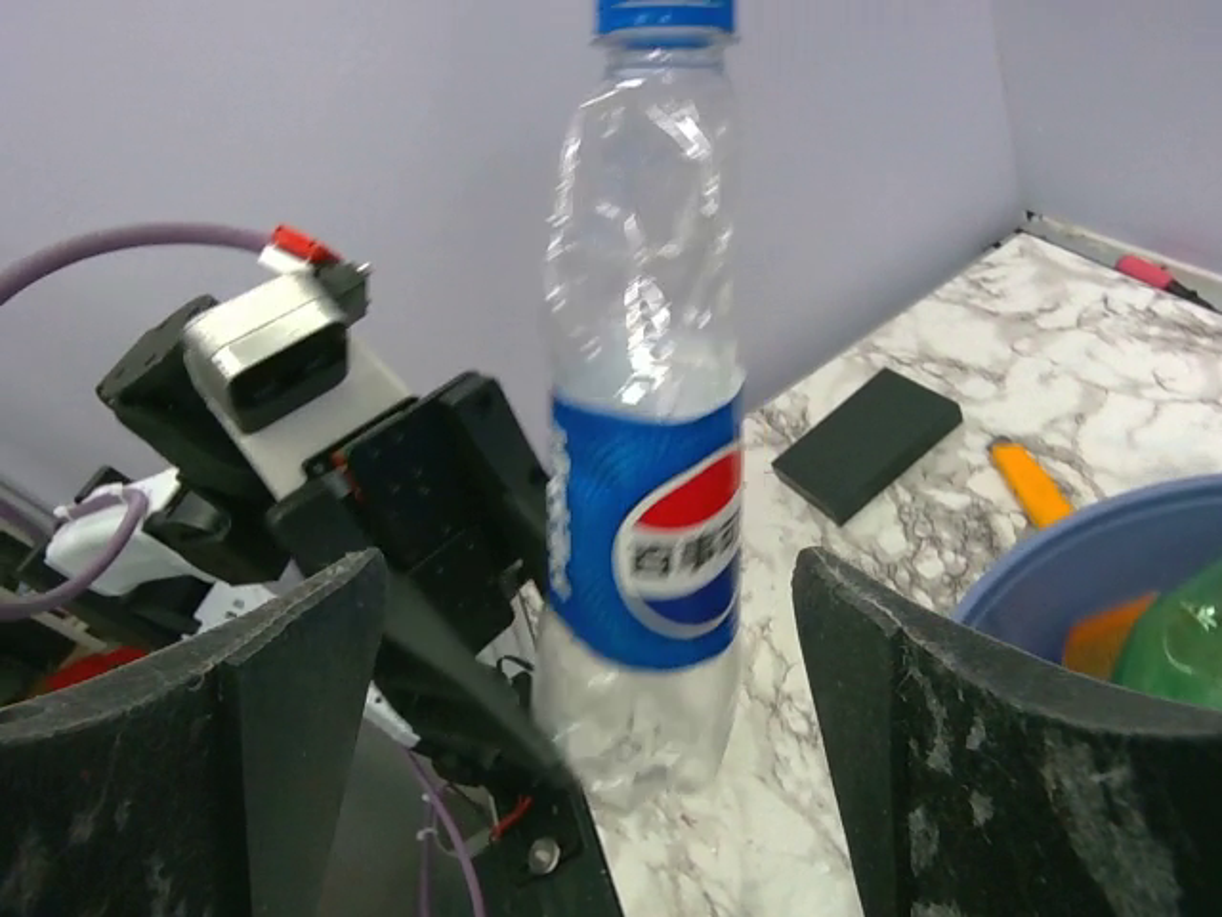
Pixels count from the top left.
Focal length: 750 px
[request] Cropping slivers off the image's lower edge, which object is lost sooner, the black rectangle at (x=892, y=419) or the green bottle at (x=1173, y=648)?
[reply] the green bottle
[request] One statement says the black rectangle at (x=892, y=419) is right of the image centre; another says it is left. Which should be accepted, the first or the second?
[reply] the first
